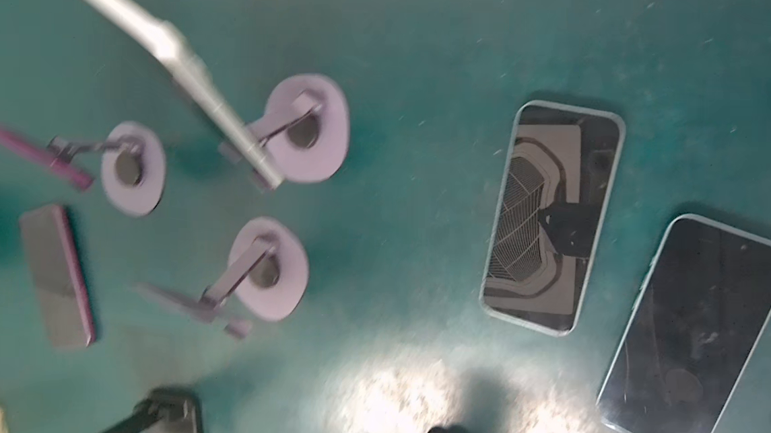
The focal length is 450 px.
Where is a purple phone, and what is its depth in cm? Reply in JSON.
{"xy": [58, 273], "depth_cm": 51.3}
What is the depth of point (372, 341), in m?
0.39
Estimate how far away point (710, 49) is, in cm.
28.6
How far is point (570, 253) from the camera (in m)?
0.32
